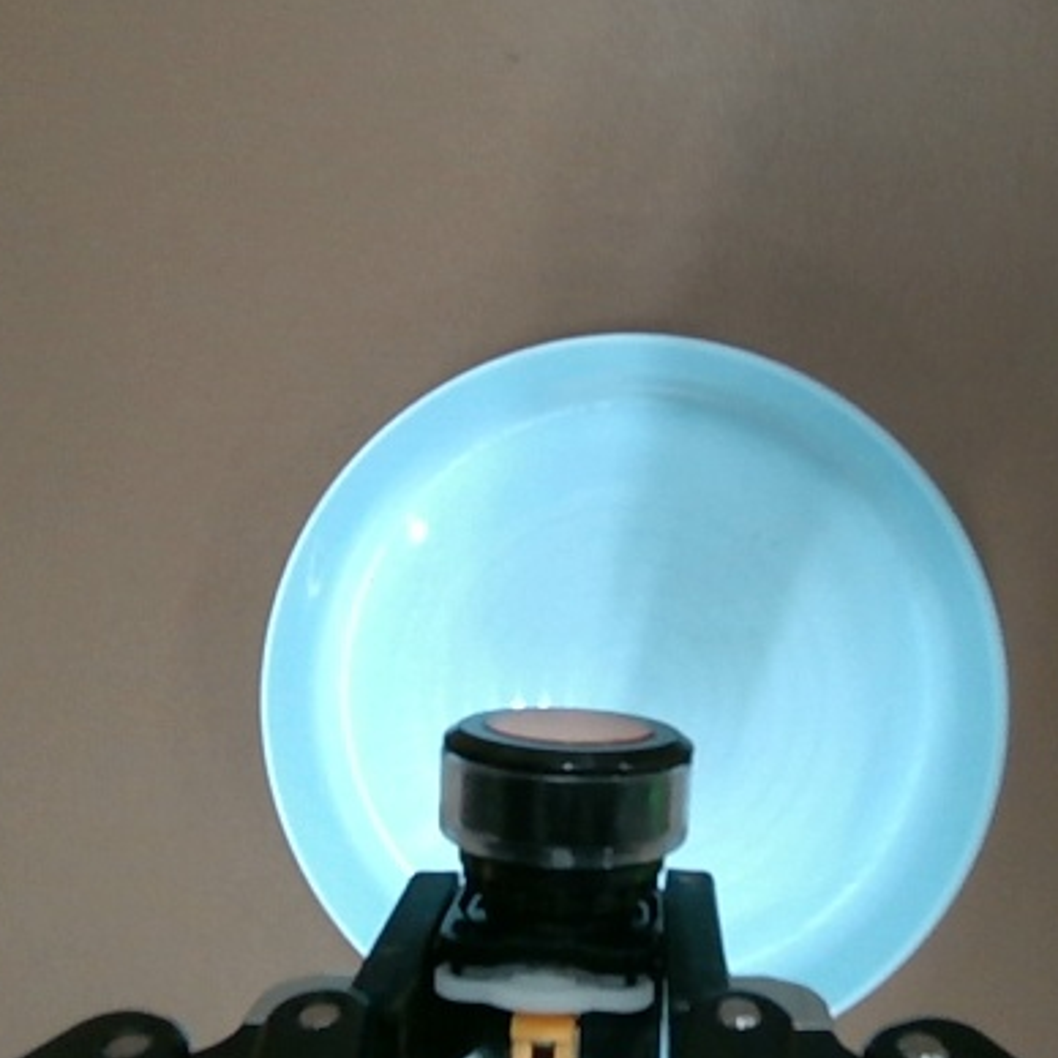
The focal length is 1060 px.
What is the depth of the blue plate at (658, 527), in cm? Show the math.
Actual size ≈ 18.6 cm
Opposite edges: (272, 613), (1006, 705)
Apparent size = √((1006 − 272)² + (705 − 613)²) = 740 px
Depth = focal length × actual size / apparent size = 1060 × 18.6 / 740 = 26.6 cm
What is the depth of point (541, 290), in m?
0.278
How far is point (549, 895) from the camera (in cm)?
13.8
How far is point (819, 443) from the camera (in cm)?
26.6
